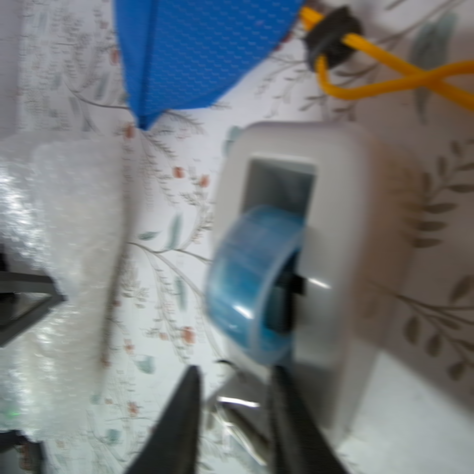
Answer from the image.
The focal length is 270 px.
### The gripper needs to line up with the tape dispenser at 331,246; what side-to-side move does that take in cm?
2.3 right

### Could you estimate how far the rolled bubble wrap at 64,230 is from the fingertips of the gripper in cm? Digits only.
14.3

